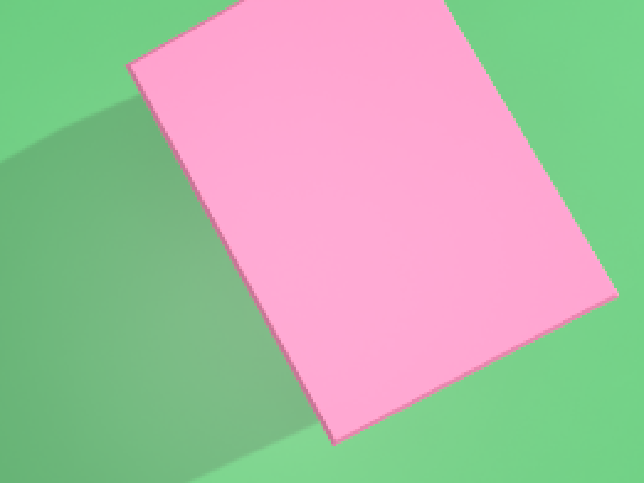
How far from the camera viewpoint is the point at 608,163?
0.649 ft

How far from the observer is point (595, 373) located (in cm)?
19.4

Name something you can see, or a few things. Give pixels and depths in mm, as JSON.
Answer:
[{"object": "box", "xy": [368, 181], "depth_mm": 156}]

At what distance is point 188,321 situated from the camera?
190mm

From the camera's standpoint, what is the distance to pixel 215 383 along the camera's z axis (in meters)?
0.19

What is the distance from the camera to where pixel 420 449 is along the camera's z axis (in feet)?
0.63
